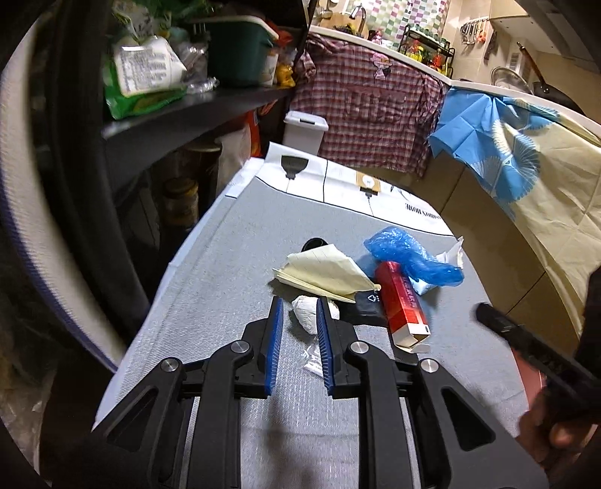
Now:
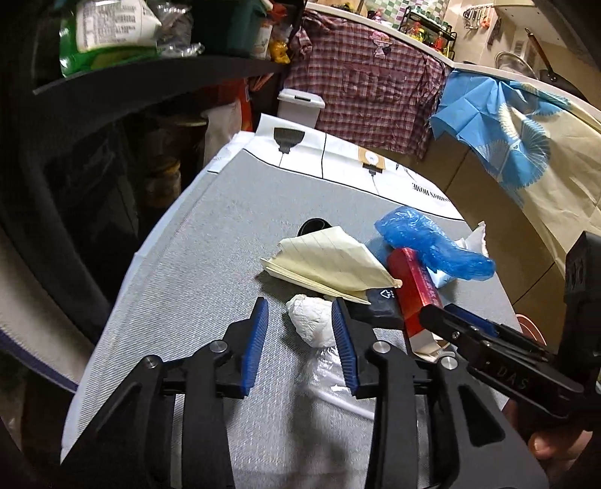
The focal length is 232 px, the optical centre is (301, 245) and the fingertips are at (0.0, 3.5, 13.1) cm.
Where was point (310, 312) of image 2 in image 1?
[310, 307]
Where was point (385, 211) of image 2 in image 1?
[377, 230]
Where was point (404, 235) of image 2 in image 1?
[386, 251]
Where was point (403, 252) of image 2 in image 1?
[387, 265]
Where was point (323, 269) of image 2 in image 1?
[320, 277]
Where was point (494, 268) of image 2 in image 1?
[463, 275]
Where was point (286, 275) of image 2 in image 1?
[292, 281]
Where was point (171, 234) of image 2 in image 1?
[201, 249]
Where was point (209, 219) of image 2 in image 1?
[231, 238]
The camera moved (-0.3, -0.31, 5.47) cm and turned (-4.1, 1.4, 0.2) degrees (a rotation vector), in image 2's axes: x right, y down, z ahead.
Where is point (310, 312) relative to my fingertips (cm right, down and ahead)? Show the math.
Same point in image 1: (310, 307)
Lens distortion: small
With the camera's turn undone = (310, 307) rotated by (4.1, -1.4, -0.2) degrees = (304, 289)
Disparity in y = 289 - 312 = -23 px
Pixels from centre = 289 - 245 = 44 px
Depth = (focal length * move down - pixels from centre * move ahead) / disparity = (232 * (-0.31) - 44 * 5.47) / (-23) = (-71.92 - 240.68) / (-23) = -312.6 / (-23) = 13.6 cm
Right of the camera: about 0.6 cm
Down from the camera: about 4.1 cm
Offset = (right, down, depth) - fingertips = (0.6, 4.1, 13.6) - (0.0, 3.5, 13.1) = (0.6, 0.6, 0.5) cm
Between the fingers? yes
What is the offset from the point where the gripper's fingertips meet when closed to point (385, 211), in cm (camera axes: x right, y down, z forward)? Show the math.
Same point in image 1: (377, 230)
Lens distortion: small
With the camera's turn undone = (377, 230) rotated by (4.1, -1.4, -0.2) degrees = (371, 213)
Disparity in x = 371 - 385 = -14 px
Pixels from centre = 371 - 301 = 70 px
Depth = (focal length * move right - pixels from centre * move ahead) / disparity = (232 * (-0.3) - 70 * 5.47) / (-14) = (-69.6 - 382.9) / (-14) = -452.5 / (-14) = 32.3 cm
Right of the camera: about 12.4 cm
Down from the camera: about -4.9 cm
Offset = (right, down, depth) - fingertips = (12.4, -4.9, 32.3) - (0.0, 3.5, 13.1) = (12.4, -8.4, 19.2) cm
Between the fingers? no
